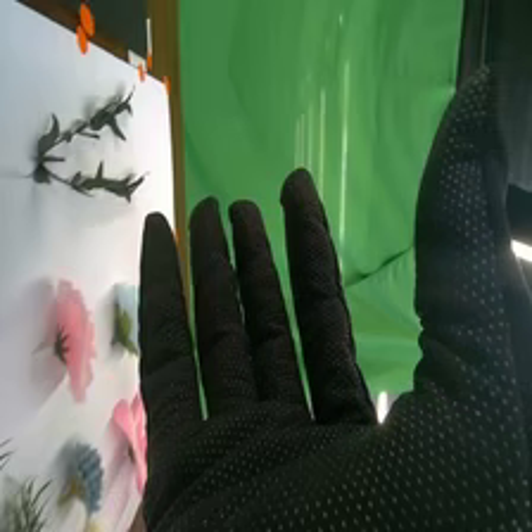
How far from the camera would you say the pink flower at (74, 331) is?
Roughly 19.5cm from the viewpoint.
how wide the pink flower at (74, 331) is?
2.7cm wide.
